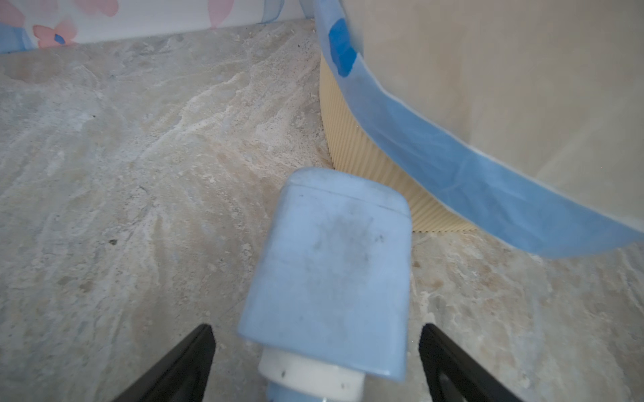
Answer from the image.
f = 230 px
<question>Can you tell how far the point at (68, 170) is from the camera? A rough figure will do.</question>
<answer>From where the picture was taken, the point at (68, 170) is about 16 cm away.</answer>
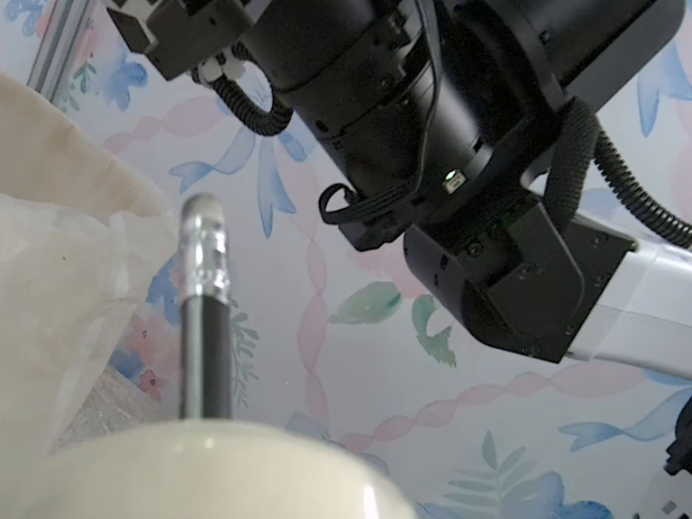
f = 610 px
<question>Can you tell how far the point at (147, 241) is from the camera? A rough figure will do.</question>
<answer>From where the picture was taken, the point at (147, 241) is about 32 cm away.</answer>
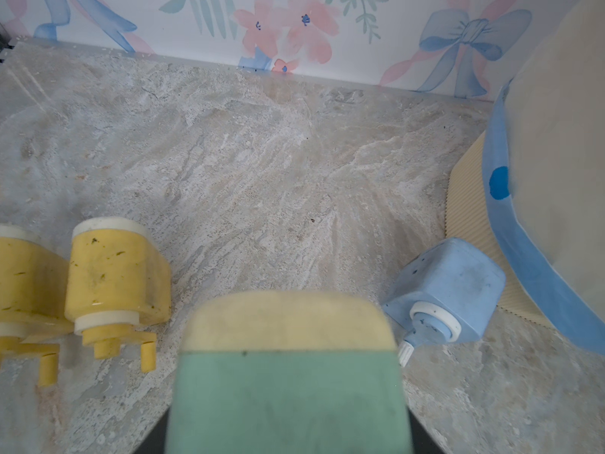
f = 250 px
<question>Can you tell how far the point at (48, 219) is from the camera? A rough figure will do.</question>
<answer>From where the picture was taken, the point at (48, 219) is about 24 cm away.</answer>
